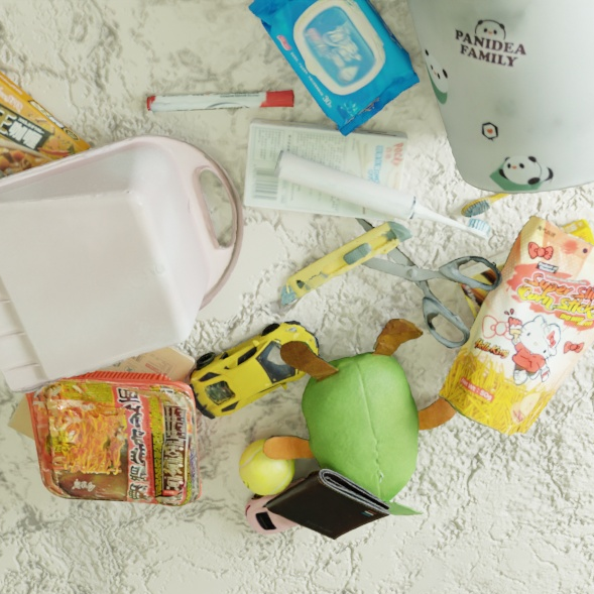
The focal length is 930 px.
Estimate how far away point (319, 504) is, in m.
1.030
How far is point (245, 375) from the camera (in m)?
1.004
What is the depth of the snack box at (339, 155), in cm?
92.4
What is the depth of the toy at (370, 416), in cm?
101.5
